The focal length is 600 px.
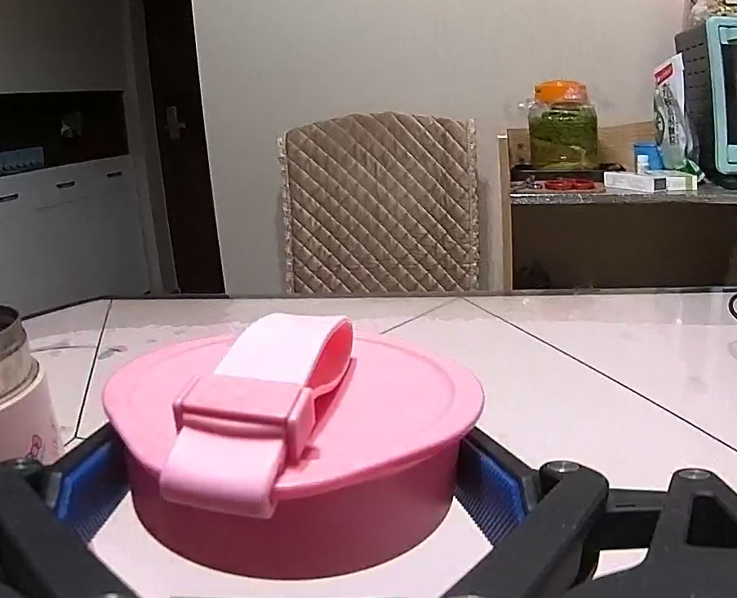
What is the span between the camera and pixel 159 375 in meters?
0.137

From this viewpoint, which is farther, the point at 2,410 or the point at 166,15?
the point at 166,15

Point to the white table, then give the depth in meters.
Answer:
(654, 394), 0.387 meters

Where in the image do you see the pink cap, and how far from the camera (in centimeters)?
(295, 460), 10.3 centimeters

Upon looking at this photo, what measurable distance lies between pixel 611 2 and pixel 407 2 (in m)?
0.473

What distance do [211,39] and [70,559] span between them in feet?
5.075

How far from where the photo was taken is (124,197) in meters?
2.999

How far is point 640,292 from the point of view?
0.608 meters

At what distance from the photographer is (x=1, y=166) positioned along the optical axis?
2.295m

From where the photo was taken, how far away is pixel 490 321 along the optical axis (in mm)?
566

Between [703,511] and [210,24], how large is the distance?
156.4 cm

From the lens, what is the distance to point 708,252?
3.841 feet

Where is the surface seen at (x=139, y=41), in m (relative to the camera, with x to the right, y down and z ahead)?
(-1.233, -1.439, 2.976)

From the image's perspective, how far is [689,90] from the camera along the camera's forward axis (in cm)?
100.7

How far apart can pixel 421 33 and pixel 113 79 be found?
2228 mm

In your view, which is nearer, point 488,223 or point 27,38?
point 488,223

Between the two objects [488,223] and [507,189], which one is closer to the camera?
[507,189]

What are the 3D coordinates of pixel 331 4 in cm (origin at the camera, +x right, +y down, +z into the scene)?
(-7.1, -69.5, 131.6)

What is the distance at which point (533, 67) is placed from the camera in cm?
125.7
